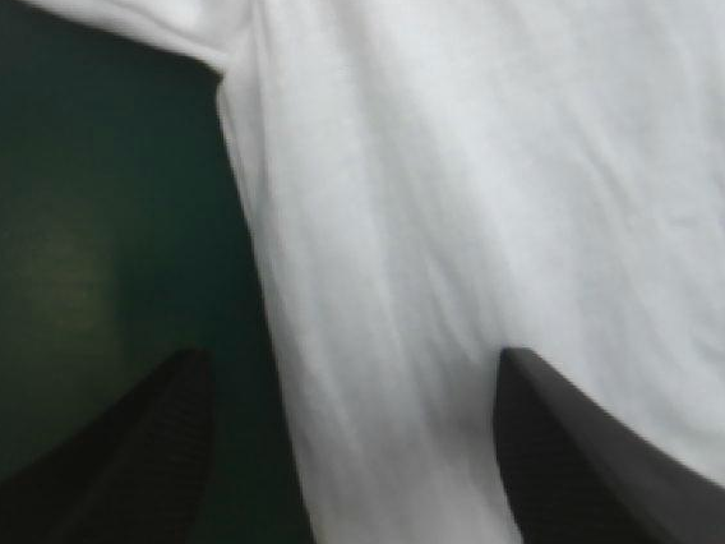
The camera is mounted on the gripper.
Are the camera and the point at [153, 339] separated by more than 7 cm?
yes
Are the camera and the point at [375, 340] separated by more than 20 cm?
no
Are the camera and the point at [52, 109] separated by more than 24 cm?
no
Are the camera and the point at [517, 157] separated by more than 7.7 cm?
yes
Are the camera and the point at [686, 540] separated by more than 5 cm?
yes
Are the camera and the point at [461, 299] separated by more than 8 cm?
yes
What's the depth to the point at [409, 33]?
around 10.9 cm
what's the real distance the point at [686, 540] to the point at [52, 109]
around 11.3 cm
